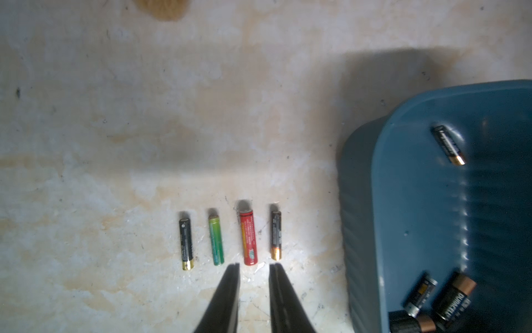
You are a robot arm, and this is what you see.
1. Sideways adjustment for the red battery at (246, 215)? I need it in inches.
0.5 to the left
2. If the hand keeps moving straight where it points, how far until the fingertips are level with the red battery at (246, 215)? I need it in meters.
0.070
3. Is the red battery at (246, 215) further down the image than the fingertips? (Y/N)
N
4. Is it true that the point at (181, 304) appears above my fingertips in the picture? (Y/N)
N
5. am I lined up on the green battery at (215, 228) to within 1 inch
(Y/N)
N
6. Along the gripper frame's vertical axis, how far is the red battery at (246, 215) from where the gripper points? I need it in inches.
1.0 down
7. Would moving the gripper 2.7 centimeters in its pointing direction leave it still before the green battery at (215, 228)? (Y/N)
Y
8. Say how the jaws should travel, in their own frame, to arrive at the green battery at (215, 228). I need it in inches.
1.6 to the left, 1.4 down and 2.6 forward
